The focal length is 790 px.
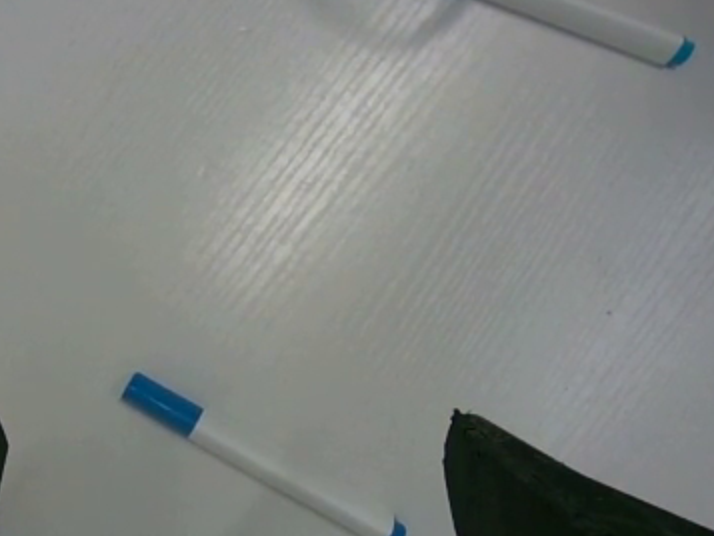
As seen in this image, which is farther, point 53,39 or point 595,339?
point 595,339

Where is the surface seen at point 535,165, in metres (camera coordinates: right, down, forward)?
(0.070, -0.041, 0.331)

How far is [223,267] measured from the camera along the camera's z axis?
30.3 centimetres

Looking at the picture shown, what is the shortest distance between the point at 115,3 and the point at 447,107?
137 millimetres

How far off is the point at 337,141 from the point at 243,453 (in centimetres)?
12.8

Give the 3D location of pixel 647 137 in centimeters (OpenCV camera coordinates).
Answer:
(11.6, -5.2, 34.1)

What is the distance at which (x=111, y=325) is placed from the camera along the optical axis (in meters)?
0.29

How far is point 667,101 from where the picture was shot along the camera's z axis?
34.4 cm

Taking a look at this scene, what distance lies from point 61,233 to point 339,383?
0.12m

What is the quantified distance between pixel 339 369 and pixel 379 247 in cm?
5.1

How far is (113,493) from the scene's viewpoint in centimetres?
28.6

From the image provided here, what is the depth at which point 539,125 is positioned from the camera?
33.3cm

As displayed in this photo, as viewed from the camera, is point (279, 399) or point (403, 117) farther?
point (403, 117)

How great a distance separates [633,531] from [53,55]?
0.28 metres

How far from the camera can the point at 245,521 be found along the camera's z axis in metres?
0.29

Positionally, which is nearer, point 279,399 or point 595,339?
point 279,399

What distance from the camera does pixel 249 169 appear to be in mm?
308

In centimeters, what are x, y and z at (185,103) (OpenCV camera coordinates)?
(-6.7, -6.4, 30.6)

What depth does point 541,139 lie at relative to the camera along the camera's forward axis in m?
0.33

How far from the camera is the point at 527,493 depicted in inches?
4.23

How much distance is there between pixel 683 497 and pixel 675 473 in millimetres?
10
